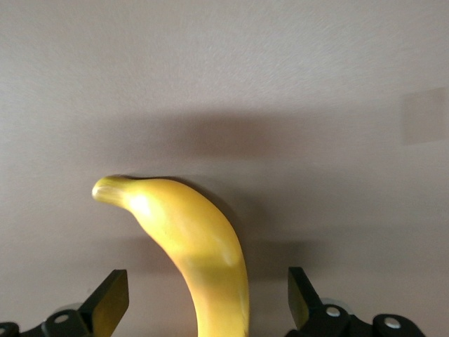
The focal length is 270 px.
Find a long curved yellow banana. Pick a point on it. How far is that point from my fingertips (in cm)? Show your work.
Where the fingertips would meet: at (209, 274), depth ≈ 16.4 cm
Long curved yellow banana: at (181, 220), depth ≈ 14.8 cm
Forward = object depth - fingertip depth = 14.8 - 16.4 = -1.6 cm
Right of the fingertips ≈ -1.4 cm
Down from the fingertips ≈ -3.5 cm
Straight-line distance = √(forward² + right² + down²) = √((-1.6)² + (-1.4)² + (-3.5)²) = 4.1 cm
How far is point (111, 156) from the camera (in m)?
0.172
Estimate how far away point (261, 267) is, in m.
0.183
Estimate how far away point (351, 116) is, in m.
0.155
